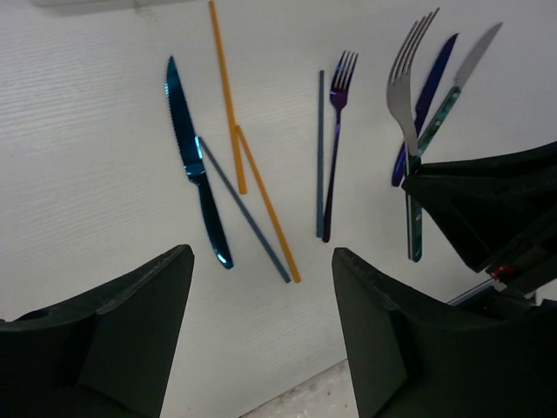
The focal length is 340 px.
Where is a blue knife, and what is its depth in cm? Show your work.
Location: (188, 141)
Edge pixels: (168, 66), (221, 262)
Apparent span = √((221 − 168)² + (262 − 66)²) = 203 px
Actual span ≈ 19.8 cm
Distance = focal length × actual span ÷ apparent span = 340 × 19.8 ÷ 203 = 33.2 cm
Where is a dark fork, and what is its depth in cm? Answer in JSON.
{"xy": [346, 64], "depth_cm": 38.3}
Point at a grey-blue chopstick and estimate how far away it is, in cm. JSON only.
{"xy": [244, 211], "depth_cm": 36.2}
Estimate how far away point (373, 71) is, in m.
0.398
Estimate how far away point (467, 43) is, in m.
0.444
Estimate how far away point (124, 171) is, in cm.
31.5
